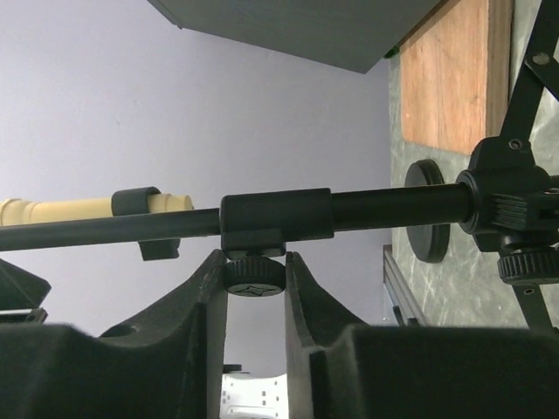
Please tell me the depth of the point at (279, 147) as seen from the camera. Somewhere near 25.3 inches.
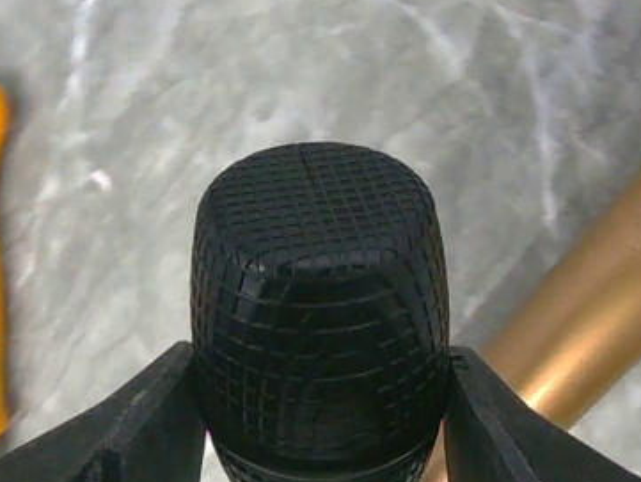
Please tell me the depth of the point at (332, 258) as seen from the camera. Somewhere near 4.3 inches.
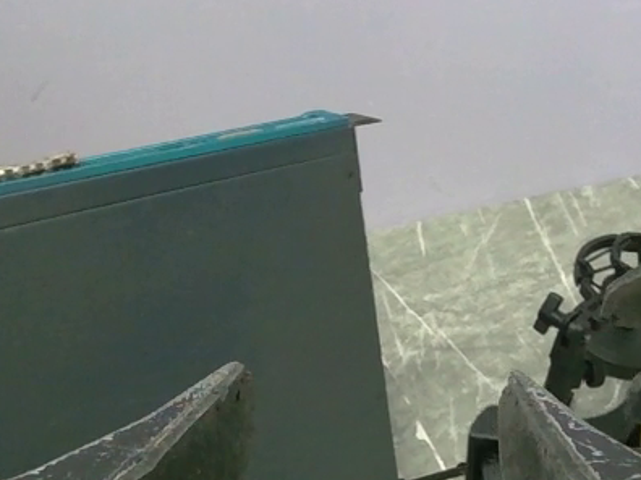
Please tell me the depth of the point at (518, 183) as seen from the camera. Somewhere near 33.7 inches.
